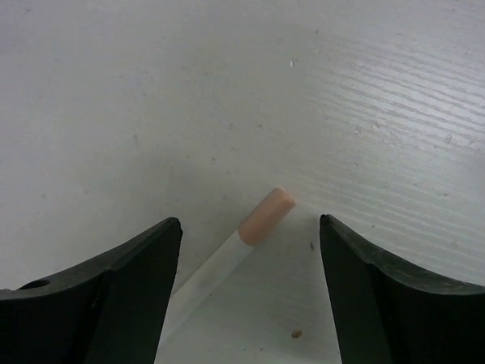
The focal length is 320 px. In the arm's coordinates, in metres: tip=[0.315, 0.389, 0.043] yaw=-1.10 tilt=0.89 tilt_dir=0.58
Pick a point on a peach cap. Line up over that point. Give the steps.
Peach cap: pixel (263, 219)
Where the gripper would land: (253, 220)
Error right in the picture ≈ 0.005 m
Error up in the picture ≈ 0.001 m
Picture right, in the arm's axes = (cos(yaw), sin(yaw)) = (cos(-1.10), sin(-1.10)) = (0.454, -0.891)
Picture up, in the arm's axes = (-sin(yaw), cos(yaw)) = (0.891, 0.454)
Move = error right × picture right + error up × picture up = 0.005 × (0.454, -0.891) + 0.001 × (0.891, 0.454) = (0.003, -0.004) m
Goal = tip + move = (0.315, 0.389) + (0.003, -0.004) = (0.318, 0.385) m
Length of the move = √(0.003² + (-0.004)²) = 0.005 m
Lined up before moving (within 0.02 m)? 0.005 < 0.02, so yes
